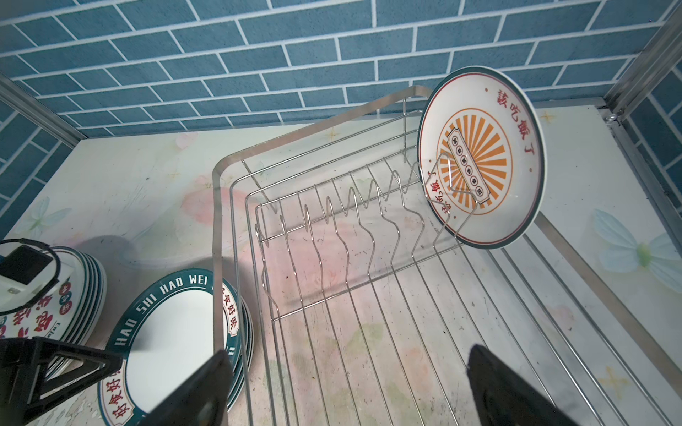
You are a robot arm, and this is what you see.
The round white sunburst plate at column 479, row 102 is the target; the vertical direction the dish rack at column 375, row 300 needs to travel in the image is up.
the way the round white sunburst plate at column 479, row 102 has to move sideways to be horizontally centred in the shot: left.
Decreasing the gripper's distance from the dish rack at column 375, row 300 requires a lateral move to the right.
